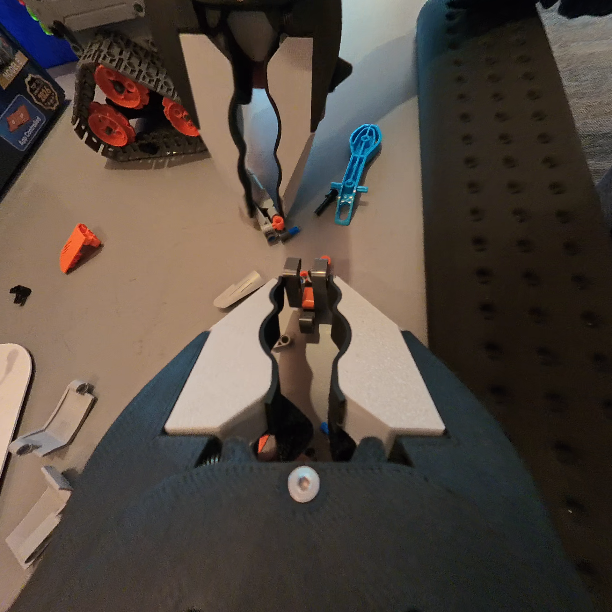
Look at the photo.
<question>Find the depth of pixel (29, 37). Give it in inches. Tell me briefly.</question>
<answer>Estimated at 12.5 inches.</answer>
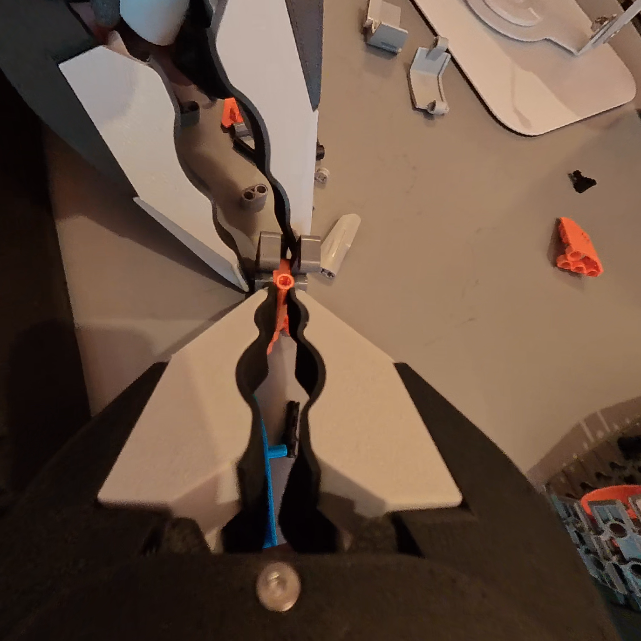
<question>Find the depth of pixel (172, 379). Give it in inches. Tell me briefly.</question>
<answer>Estimated at 3.4 inches.</answer>
